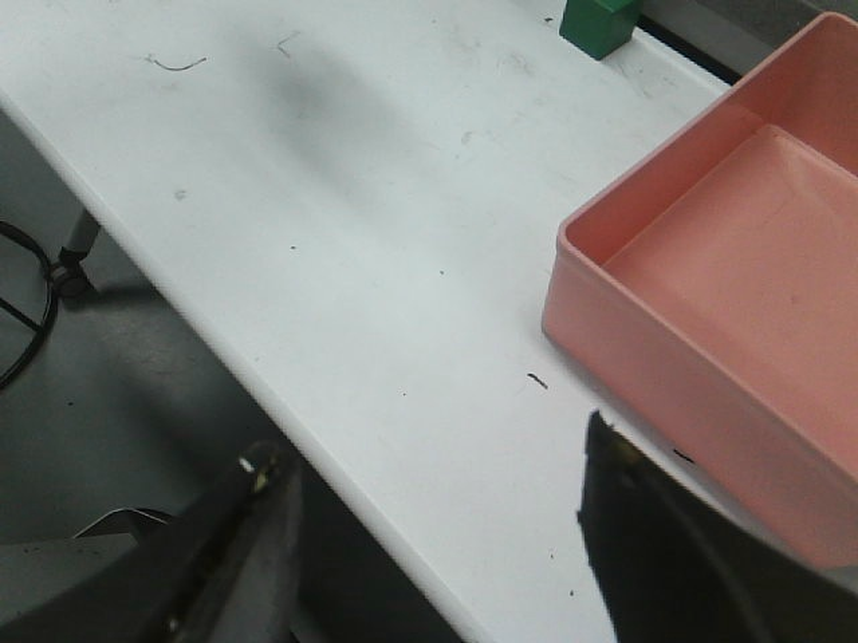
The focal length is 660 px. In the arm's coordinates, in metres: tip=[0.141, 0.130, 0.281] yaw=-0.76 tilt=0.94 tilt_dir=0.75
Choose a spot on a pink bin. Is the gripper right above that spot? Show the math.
Pink bin: pixel (704, 288)
Spot straight below the gripper: below the image
Offset right in the image ≈ 0.211 m
Offset up in the image ≈ 0.225 m
Image right, in the arm's axes = (cos(yaw), sin(yaw)) = (cos(-0.76), sin(-0.76)) = (0.725, -0.689)
Image up, in the arm's axes = (-sin(yaw), cos(yaw)) = (0.689, 0.725)
Move = offset right × image right + offset up × image up = 0.211 × (0.725, -0.689) + 0.225 × (0.689, 0.725) = (0.308, 0.018) m
Target = tip + move = (0.141, 0.130) + (0.308, 0.018) = (0.449, 0.148) m
Length of the move = √(0.308² + 0.018²) = 0.309 m
Lined up (within 0.02 m)? 0.309 ≥ 0.02, so no
